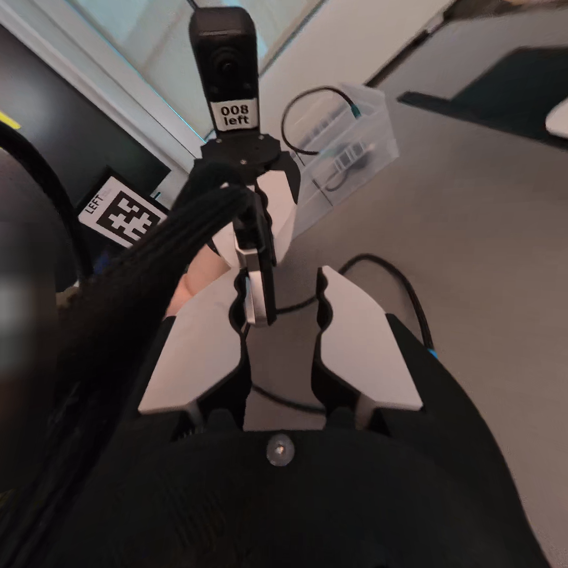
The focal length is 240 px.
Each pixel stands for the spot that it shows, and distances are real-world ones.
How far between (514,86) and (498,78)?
4.2cm

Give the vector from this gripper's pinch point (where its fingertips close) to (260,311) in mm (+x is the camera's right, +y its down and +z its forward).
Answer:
(-15, 26, 15)

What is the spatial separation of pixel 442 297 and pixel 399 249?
8.7 centimetres

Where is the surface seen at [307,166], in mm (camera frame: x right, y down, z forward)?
(37, -185, 375)

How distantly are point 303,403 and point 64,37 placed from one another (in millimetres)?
3120

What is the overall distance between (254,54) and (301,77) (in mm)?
2751

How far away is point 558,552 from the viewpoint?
0.450 ft

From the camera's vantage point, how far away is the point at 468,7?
1.914 m

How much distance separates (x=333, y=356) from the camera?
7.6cm

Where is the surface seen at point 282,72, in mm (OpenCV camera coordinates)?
(-10, -1960, 2213)

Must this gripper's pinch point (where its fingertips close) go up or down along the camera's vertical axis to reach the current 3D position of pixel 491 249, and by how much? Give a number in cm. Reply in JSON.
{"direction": "up", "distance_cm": 2.7}

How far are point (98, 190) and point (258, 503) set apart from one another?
1.017 metres

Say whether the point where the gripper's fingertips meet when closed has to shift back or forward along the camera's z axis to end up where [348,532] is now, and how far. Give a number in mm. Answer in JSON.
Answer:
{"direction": "back", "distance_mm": 105}

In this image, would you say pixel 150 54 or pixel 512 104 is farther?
pixel 150 54

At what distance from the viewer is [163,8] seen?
6.281 feet

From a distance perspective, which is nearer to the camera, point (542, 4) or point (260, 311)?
point (260, 311)

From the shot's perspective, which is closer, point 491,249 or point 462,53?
point 491,249

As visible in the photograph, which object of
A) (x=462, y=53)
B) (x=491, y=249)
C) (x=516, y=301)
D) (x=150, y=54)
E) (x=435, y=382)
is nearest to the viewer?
(x=435, y=382)

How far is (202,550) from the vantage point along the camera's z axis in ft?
0.125

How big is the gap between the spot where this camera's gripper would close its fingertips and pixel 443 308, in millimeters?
191

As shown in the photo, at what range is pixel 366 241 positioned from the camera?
35.3cm

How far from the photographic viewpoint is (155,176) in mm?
1305

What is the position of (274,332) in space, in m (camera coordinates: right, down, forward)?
(-0.016, 0.078, 0.384)

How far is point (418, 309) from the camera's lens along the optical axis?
248mm

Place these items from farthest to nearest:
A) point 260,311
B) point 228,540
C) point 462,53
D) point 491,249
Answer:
point 462,53 → point 491,249 → point 260,311 → point 228,540

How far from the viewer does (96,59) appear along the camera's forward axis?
199.7 cm

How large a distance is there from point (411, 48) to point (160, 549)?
130.44 inches
